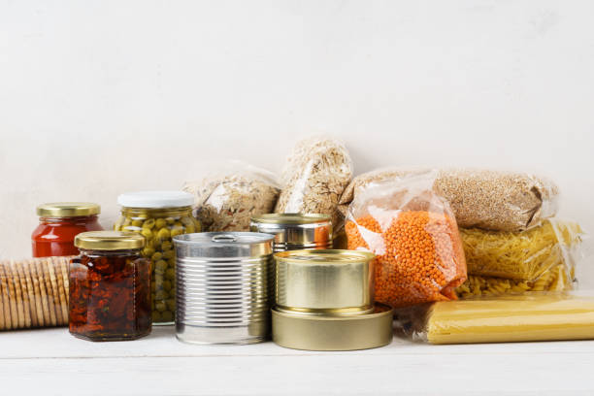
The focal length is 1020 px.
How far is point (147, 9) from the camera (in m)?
1.00
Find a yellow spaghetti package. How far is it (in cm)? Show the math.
Pixel: (522, 250)
Edges: (466, 256), (579, 245)
Size in the image = sqrt((579 - 466)**2 + (256 - 245)**2) = 114 px
Physical size ~ 10.1 cm
Depth = focal length * physical size / size in the image = 1020 * 10.1 / 114 = 90.4 cm
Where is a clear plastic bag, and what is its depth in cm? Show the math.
Pixel: (479, 195)
Edges: (353, 180), (555, 205)
Size in the image = sqrt((555 - 353)**2 + (205 - 180)**2) = 204 px
Physical size ~ 17.8 cm
Depth = focal length * physical size / size in the image = 1020 * 17.8 / 204 = 89.0 cm
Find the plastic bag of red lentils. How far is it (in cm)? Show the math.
Pixel: (408, 240)
Edges: (379, 182), (437, 300)
Size in the image = sqrt((437 - 379)**2 + (300 - 182)**2) = 131 px
Physical size ~ 10.8 cm
Depth = focal length * physical size / size in the image = 1020 * 10.8 / 131 = 84.1 cm
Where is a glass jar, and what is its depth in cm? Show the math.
Pixel: (159, 240)
Edges: (154, 191), (167, 323)
Size in the image = sqrt((167 - 154)**2 + (323 - 191)**2) = 133 px
Physical size ~ 11.3 cm
Depth = focal length * physical size / size in the image = 1020 * 11.3 / 133 = 86.7 cm
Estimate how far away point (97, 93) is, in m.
1.00
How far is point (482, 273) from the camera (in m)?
0.91
